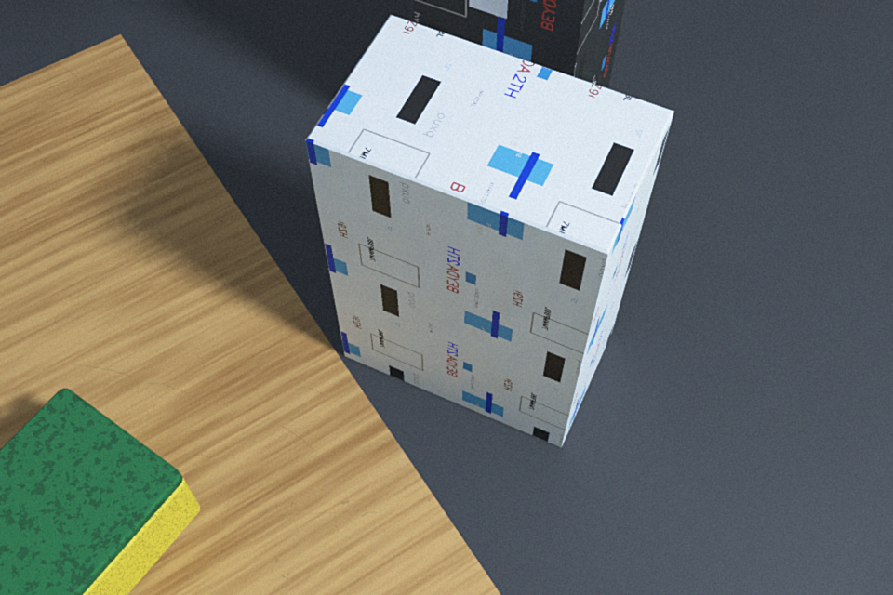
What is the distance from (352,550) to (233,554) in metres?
0.047

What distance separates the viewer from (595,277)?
0.326 meters

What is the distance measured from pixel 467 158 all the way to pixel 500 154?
1.1 cm

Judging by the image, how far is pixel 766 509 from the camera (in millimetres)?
430

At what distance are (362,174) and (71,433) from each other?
0.163 m

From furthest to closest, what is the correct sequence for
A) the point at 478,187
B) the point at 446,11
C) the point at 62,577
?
the point at 446,11, the point at 62,577, the point at 478,187

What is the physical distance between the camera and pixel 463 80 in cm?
34.7

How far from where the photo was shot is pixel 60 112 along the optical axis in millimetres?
536

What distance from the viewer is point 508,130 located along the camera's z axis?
0.336 meters

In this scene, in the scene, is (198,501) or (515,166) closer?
(515,166)

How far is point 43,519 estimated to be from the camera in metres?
0.387

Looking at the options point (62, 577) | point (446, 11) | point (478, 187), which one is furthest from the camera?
point (446, 11)

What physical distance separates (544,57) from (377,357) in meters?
0.143

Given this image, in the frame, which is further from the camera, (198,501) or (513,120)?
(198,501)

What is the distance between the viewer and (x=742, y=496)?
1.418 feet

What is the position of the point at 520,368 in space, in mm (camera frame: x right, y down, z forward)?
(28, 27, 400)

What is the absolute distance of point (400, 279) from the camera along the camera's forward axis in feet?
1.258

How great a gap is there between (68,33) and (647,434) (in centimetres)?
37.0

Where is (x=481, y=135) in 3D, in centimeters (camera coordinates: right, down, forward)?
(1.1, -5.2, 33.5)

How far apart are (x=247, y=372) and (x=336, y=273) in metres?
0.085

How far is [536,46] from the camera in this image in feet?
1.381

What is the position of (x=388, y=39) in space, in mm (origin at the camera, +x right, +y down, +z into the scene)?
(-20, -87, 356)

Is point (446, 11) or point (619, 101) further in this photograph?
point (446, 11)
